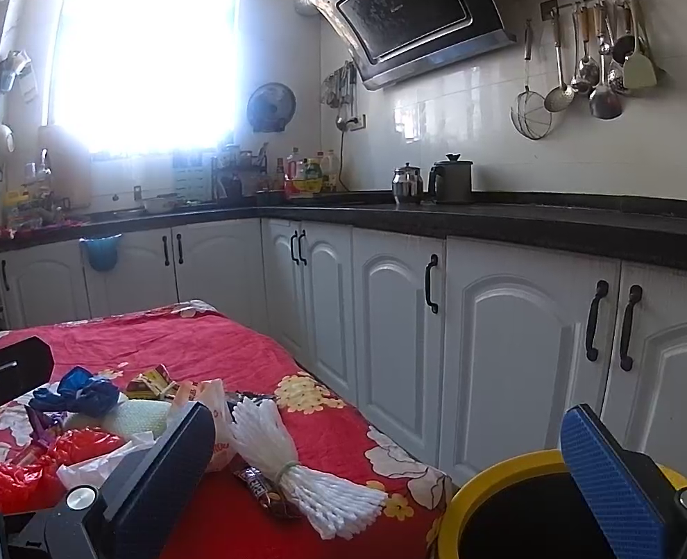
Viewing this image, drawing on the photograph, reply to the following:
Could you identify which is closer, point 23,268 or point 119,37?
point 23,268

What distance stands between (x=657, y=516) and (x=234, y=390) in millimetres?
460

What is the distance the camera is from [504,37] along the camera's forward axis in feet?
3.730

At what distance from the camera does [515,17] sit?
1.121 m

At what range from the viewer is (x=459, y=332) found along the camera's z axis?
0.836m

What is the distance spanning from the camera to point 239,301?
1876mm

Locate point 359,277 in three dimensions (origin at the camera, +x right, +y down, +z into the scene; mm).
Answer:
(43, -6, 1178)

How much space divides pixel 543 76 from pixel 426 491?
4.154 ft

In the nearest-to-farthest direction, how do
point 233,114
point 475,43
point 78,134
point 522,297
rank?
point 522,297 → point 475,43 → point 78,134 → point 233,114

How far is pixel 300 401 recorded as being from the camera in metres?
0.420

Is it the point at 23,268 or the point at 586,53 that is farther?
the point at 23,268

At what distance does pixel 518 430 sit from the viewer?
0.712 meters

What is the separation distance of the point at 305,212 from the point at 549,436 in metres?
1.033

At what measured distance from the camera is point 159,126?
2079 mm

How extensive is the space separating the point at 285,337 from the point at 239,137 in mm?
1191

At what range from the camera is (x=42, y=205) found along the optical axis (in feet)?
5.450

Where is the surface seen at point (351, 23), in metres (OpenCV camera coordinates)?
(0.008, -1.153, 1.672)

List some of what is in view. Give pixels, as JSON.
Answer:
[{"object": "window", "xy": [149, 42]}]
